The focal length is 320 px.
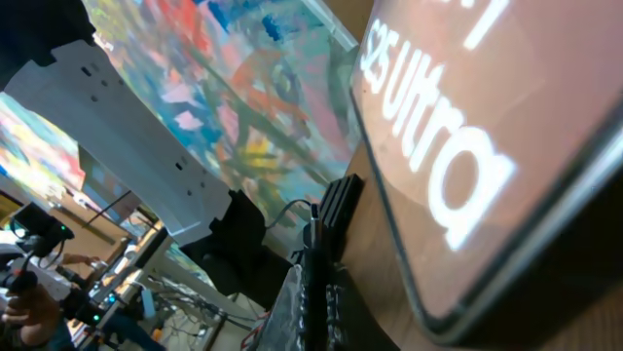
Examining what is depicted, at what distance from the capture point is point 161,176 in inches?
11.53

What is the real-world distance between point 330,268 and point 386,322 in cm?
25.1

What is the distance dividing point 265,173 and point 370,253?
97.2cm

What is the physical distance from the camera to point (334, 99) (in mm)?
901

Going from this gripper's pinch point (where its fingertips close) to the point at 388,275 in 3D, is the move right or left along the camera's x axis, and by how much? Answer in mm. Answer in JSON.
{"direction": "right", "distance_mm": 86}

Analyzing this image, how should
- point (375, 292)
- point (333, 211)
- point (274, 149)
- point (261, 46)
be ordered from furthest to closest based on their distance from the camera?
point (274, 149)
point (261, 46)
point (333, 211)
point (375, 292)

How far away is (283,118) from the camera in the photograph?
104.2 centimetres

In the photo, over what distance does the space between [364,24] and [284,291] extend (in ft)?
2.40

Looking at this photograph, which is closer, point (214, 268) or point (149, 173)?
point (149, 173)

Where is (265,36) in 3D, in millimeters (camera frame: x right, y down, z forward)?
(-117, -371, 853)

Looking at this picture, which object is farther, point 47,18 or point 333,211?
point 333,211

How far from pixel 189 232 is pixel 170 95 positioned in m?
1.04

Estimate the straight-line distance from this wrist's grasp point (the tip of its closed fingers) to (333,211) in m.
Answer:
0.38

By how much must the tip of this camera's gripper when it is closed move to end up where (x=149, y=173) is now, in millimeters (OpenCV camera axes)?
(-145, -36, 192)

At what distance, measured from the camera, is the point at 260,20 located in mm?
825

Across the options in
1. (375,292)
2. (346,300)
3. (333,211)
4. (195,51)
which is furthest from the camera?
(195,51)

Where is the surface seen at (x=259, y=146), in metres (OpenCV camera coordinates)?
(-0.187, -0.104, 1.208)

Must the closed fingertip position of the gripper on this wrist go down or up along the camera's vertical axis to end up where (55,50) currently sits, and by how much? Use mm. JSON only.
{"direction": "up", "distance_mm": 130}

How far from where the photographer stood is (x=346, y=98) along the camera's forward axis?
0.88 metres

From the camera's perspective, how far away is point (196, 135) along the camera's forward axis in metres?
1.33

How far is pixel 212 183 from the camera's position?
1.118 ft

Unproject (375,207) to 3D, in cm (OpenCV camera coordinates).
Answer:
(9.3, 4.6, 44.0)

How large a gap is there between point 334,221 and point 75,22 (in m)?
0.36

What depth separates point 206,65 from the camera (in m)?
1.02

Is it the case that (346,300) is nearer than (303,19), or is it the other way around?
(346,300)

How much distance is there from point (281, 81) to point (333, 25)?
25.1cm

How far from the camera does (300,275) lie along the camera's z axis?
0.09m
